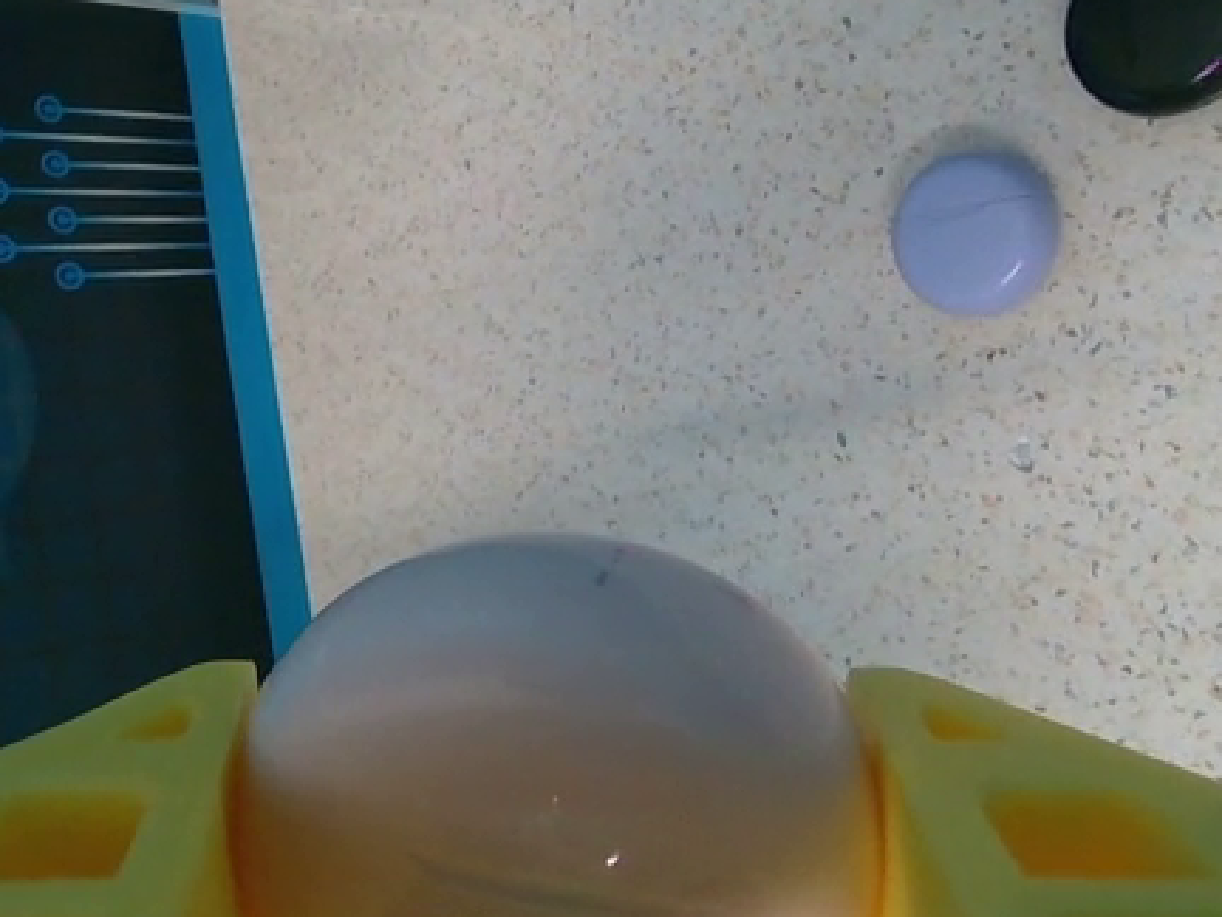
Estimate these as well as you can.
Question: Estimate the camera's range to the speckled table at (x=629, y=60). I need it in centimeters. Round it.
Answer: Approximately 45cm

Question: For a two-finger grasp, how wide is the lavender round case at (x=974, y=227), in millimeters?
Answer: Approximately 48mm

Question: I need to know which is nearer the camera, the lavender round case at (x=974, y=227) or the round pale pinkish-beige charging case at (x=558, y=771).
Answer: The round pale pinkish-beige charging case

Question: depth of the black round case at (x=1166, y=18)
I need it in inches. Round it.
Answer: Approximately 11in

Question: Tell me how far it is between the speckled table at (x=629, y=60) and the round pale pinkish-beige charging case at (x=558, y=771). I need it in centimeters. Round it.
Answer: Approximately 40cm

